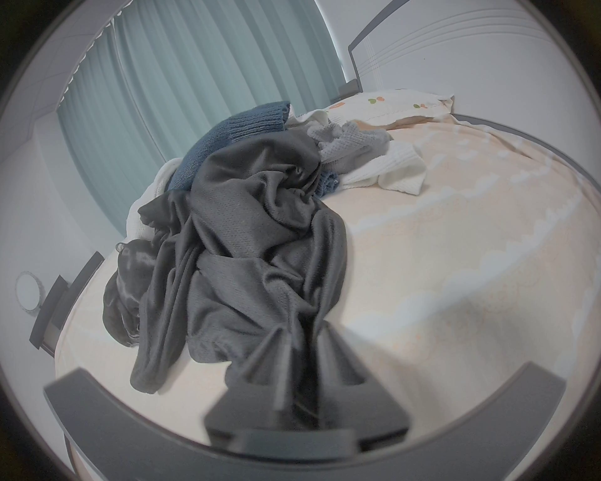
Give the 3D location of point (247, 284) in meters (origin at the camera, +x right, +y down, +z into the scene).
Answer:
(-0.032, 0.027, 0.095)

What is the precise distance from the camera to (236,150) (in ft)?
0.422

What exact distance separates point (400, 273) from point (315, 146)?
14.8cm

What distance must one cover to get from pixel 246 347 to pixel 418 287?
10.0 centimetres

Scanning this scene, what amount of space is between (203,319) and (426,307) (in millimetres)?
136

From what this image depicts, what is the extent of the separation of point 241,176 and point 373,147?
136 millimetres

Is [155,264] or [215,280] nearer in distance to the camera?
[215,280]

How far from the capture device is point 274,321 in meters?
0.084

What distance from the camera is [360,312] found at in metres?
0.079

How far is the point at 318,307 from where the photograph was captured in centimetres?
8.7

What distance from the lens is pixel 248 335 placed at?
8.4 cm

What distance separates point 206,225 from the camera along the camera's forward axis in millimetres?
115

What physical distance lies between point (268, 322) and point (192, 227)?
10.3 centimetres

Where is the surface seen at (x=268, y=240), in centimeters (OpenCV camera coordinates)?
(-2.1, 0.0, 10.5)

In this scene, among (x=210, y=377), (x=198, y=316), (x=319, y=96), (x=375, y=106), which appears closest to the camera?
(x=210, y=377)

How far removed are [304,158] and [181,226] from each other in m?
0.132

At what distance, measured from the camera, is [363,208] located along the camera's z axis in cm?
14.3

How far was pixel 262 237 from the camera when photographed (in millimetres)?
104

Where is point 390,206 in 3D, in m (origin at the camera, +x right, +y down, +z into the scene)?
(0.081, -0.030, 0.131)

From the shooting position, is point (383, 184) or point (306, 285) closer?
point (306, 285)

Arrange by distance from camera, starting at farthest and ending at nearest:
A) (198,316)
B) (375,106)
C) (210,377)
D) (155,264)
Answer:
(375,106) → (155,264) → (198,316) → (210,377)

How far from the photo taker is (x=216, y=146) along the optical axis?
0.511 ft

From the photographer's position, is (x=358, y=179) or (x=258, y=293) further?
(x=358, y=179)
